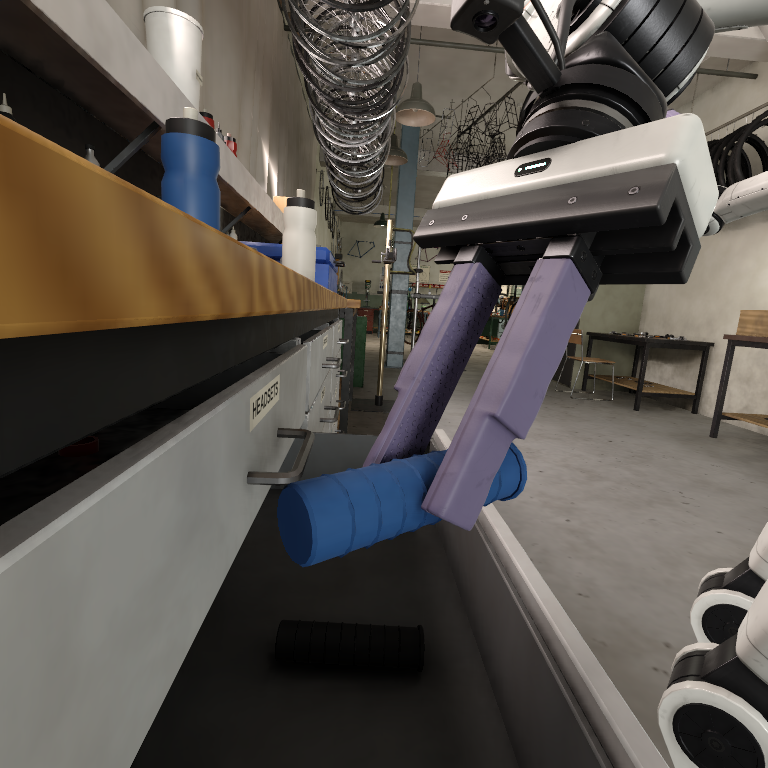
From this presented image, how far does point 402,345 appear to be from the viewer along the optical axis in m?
6.703

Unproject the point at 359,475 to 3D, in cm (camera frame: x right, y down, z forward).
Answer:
(-0.9, 3.5, 17.1)

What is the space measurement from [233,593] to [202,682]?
10.8 cm

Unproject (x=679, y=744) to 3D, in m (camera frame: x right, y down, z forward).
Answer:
(0.357, 0.435, 0.534)

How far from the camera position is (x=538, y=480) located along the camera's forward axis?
2.464 meters

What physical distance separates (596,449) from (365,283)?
486.61 inches

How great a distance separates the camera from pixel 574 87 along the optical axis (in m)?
0.205

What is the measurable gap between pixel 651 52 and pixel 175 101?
137.7 centimetres

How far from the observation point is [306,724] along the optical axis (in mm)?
313

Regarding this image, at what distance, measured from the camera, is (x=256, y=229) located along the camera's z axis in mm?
3394

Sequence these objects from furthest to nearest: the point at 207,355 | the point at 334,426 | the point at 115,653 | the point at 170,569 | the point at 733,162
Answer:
1. the point at 733,162
2. the point at 334,426
3. the point at 207,355
4. the point at 170,569
5. the point at 115,653

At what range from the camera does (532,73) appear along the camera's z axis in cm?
20.9

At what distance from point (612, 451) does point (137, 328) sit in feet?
11.231

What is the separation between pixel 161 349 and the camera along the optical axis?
221 millimetres

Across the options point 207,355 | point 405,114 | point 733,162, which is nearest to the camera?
point 207,355

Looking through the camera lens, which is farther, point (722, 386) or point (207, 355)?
point (722, 386)

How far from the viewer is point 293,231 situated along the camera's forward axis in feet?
3.028

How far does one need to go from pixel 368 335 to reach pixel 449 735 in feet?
45.412

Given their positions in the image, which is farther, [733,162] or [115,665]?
[733,162]

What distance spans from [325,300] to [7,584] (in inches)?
27.95

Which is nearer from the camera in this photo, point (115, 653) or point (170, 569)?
point (115, 653)

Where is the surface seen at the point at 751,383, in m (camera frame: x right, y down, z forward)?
(3.397, -0.005, 4.084)

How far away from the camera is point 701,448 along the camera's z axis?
3.344 metres
